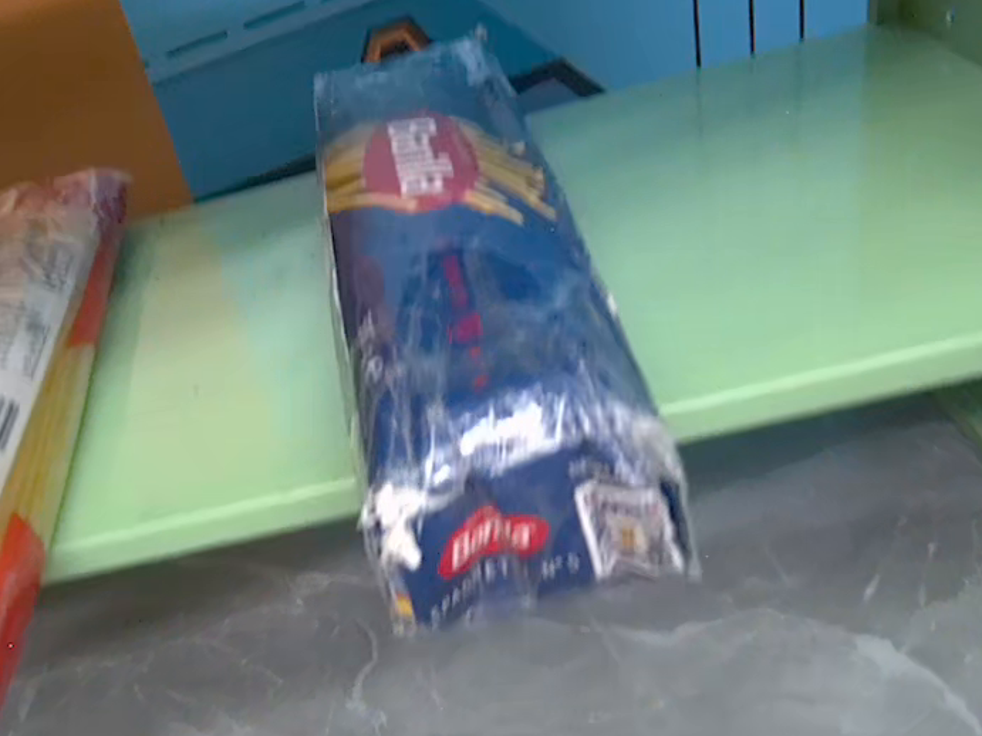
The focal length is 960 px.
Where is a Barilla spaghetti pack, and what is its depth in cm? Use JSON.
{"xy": [482, 343], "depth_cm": 19.4}
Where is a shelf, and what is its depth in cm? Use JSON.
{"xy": [887, 225], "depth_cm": 27.0}
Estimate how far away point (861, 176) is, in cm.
29.2
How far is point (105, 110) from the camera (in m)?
0.516
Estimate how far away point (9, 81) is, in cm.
49.6
